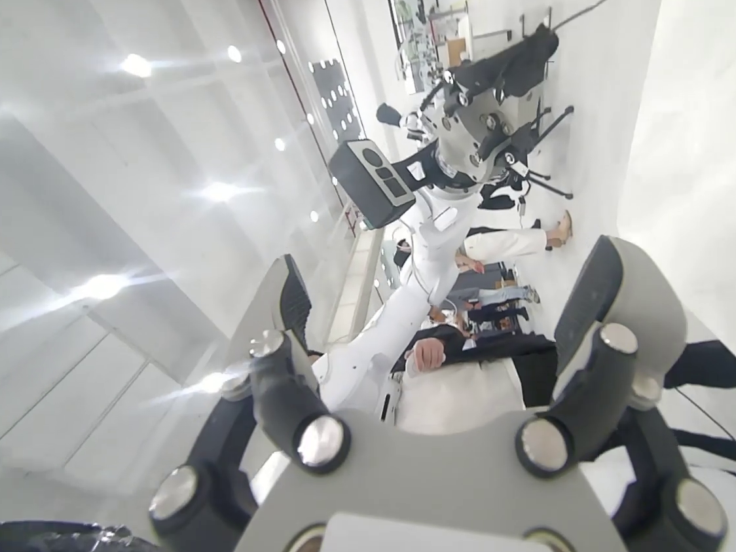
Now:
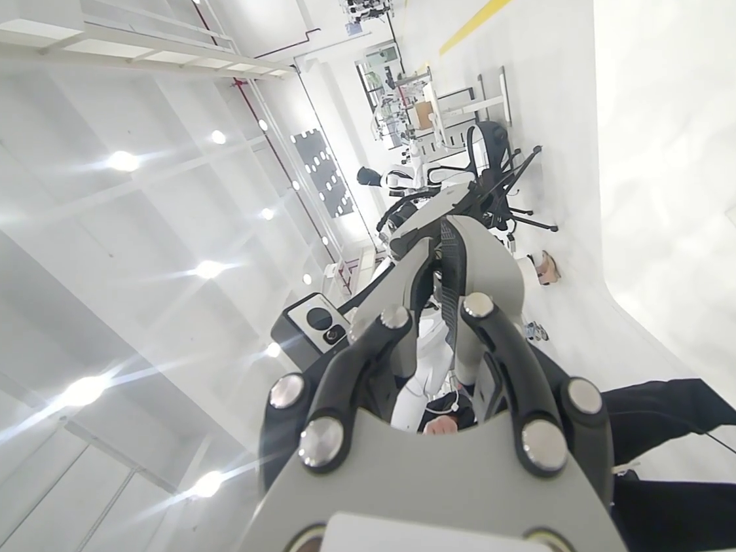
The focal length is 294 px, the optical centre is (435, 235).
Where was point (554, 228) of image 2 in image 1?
[570, 195]
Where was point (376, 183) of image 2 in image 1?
[396, 123]
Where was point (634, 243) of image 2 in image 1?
[656, 182]
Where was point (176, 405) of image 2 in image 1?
[186, 311]
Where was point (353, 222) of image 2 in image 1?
hidden
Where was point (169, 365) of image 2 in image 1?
[179, 274]
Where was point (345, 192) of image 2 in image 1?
[359, 134]
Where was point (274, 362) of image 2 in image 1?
hidden
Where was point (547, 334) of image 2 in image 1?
[539, 297]
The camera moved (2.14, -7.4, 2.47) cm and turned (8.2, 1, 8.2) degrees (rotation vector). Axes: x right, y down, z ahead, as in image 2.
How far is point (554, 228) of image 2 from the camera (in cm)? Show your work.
Match in image 1: (570, 195)
Lens distortion: small
Corrected for the turn = (570, 195) rotated by (-8.2, -1, -8.2) degrees = (558, 219)
Shift in y = 219 − 228 = -9 px, too small to triangulate
Estimated depth ≈ 222.1 cm
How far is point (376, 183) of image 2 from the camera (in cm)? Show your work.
Match in image 1: (396, 123)
Lens distortion: small
Corrected for the turn = (396, 123) rotated by (-8.2, -1, -8.2) degrees = (380, 175)
Shift in y = 175 − 183 = -8 px, too small to triangulate
Estimated depth ≈ 281.0 cm
